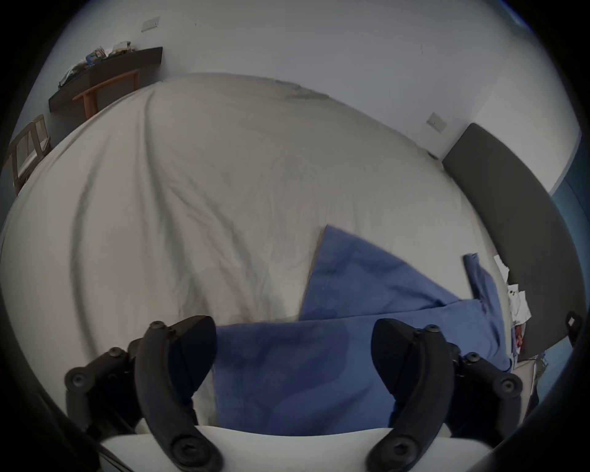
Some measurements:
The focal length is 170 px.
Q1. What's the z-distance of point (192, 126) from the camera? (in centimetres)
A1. 26.0

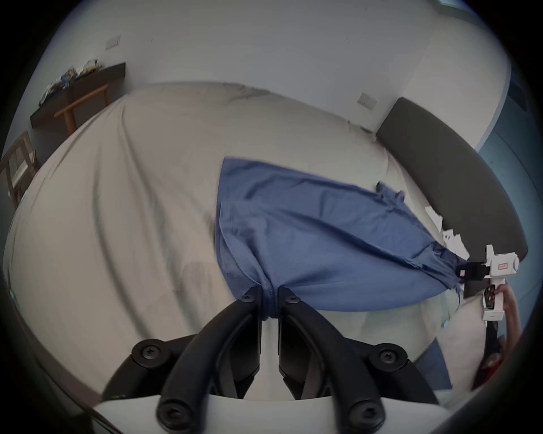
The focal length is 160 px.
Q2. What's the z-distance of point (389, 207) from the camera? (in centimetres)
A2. 38.8

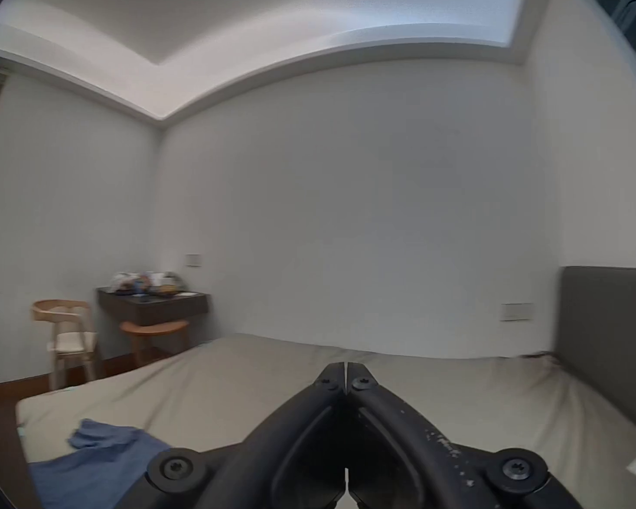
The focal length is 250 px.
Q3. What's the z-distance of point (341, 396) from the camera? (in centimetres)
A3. 8.1

